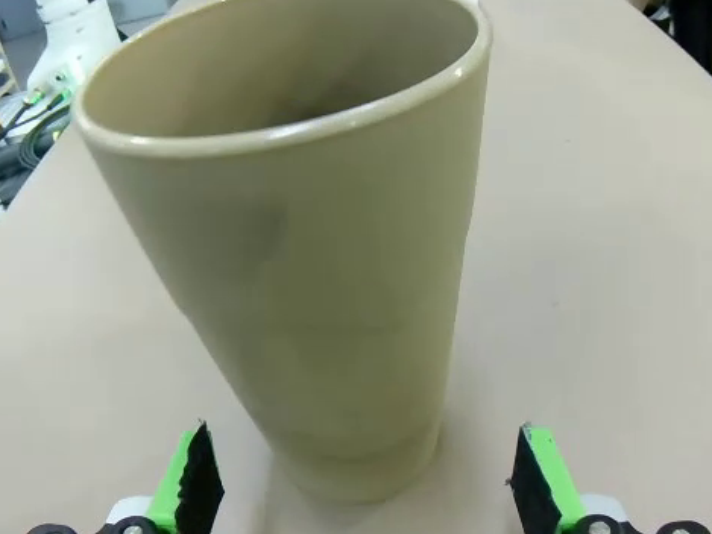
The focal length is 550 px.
Distance of the spot at pixel (661, 422) from the lens in cm? Answer: About 19.5 cm.
Distance of the spot at pixel (257, 319) from the lens in cm? Answer: About 10.7 cm.
Distance of the spot at pixel (688, 302) from the lens in cm? Answer: About 23.7 cm.
Distance of the spot at pixel (208, 225) from the lens in cm? Answer: About 8.8 cm.
Distance of the spot at pixel (447, 188) from the lens in cm? Answer: About 10.0 cm.
Distance of the spot at pixel (538, 96) from the lens in cm? Answer: About 38.9 cm.
